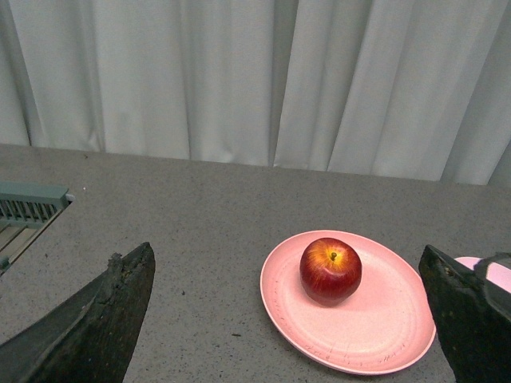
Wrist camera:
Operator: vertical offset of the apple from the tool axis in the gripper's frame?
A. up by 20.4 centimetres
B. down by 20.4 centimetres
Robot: B
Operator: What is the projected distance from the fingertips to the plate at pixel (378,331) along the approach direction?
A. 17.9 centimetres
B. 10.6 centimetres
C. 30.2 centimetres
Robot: A
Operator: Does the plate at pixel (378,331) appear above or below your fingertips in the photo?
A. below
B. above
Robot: A
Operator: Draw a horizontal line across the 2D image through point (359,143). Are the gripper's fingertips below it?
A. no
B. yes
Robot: B
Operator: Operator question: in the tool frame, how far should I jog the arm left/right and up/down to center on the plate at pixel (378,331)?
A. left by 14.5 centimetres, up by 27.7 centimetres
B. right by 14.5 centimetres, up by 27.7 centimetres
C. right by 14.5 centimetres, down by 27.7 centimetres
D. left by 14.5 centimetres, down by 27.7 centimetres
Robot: C
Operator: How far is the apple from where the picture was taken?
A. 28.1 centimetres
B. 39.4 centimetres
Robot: B
